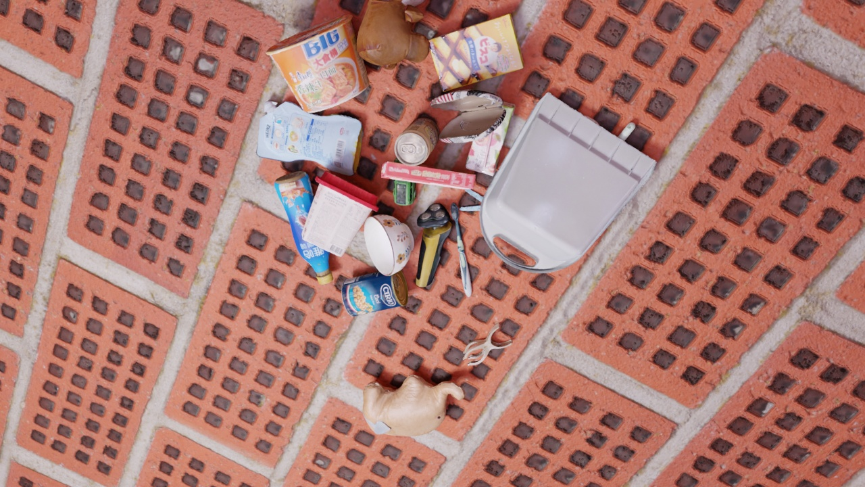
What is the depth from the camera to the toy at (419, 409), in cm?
127.8
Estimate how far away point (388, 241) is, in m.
1.109
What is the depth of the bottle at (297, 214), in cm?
117.1
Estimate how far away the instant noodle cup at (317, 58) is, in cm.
100.8
